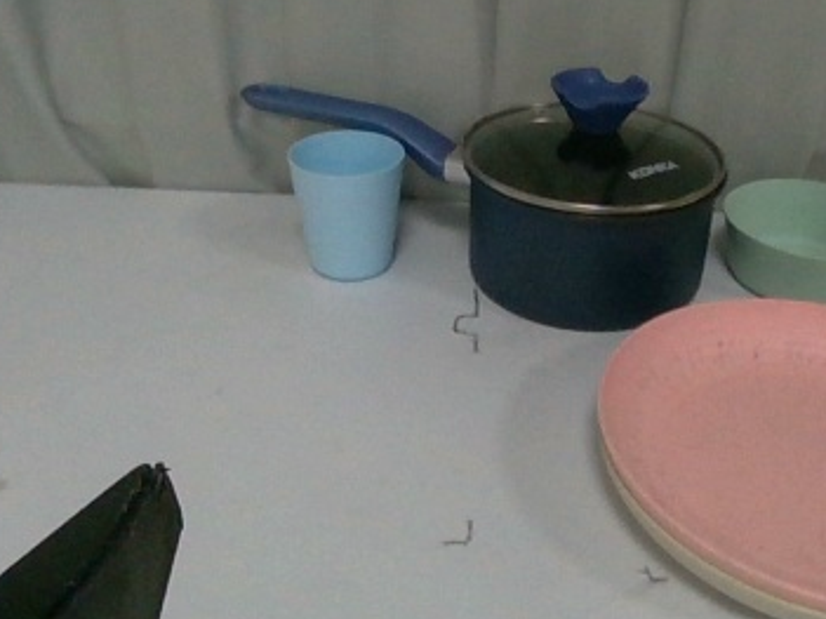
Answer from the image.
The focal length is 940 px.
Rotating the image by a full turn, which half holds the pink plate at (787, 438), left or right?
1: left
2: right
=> 2
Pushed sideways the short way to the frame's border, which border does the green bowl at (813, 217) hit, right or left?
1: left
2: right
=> 2
